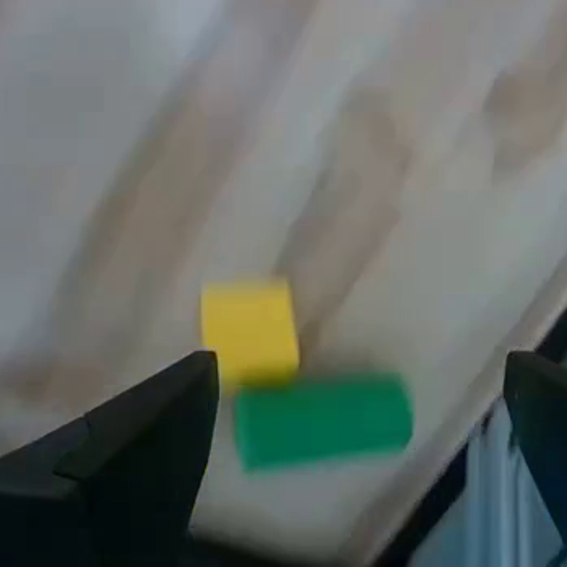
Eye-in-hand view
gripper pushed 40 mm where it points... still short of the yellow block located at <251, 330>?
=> yes
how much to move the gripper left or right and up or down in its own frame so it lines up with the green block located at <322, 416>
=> In gripper coordinates, pointing the fingers straight at the green block located at <322, 416> calls for a shift of 0.008 m to the left and 0.050 m down.
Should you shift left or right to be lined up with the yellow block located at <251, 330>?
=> Going by the photo, left.
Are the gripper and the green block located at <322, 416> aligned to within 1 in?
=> no
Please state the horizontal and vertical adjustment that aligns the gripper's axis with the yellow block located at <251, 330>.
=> It's 0.032 m to the left and 0.021 m down in the gripper's frame.
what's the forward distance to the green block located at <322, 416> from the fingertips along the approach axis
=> Something like 0.057 m.
